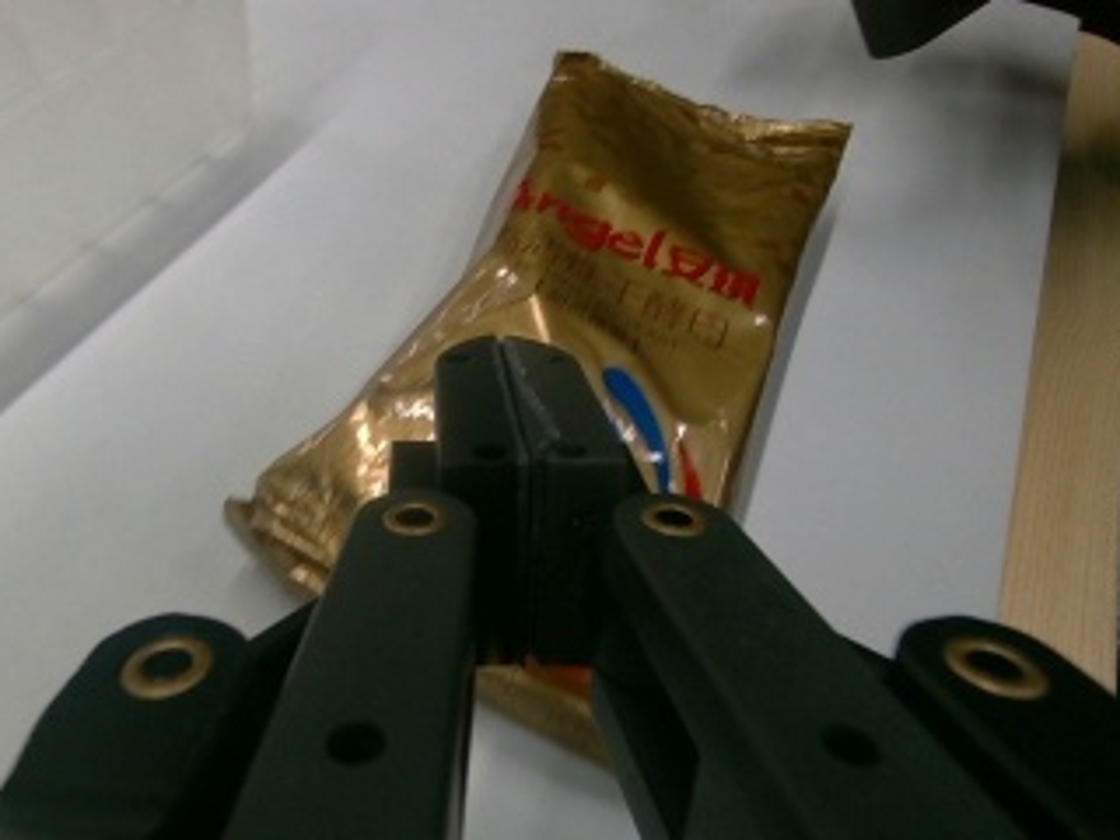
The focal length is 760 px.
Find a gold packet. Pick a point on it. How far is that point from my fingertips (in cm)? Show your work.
Where the fingertips would meet: pixel (516, 433), depth ≈ 11.2 cm
Gold packet: pixel (663, 194), depth ≈ 18.3 cm
Forward = object depth - fingertip depth = 18.3 - 11.2 = 7.1 cm
Right of the fingertips ≈ 4.2 cm
Down from the fingertips ≈ -5.7 cm
Distance = √(forward² + right² + down²) = √(7.1² + 4.2² + (-5.7)²) = 10.0 cm
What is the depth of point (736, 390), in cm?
15.6
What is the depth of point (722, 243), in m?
0.175
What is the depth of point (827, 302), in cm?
21.7
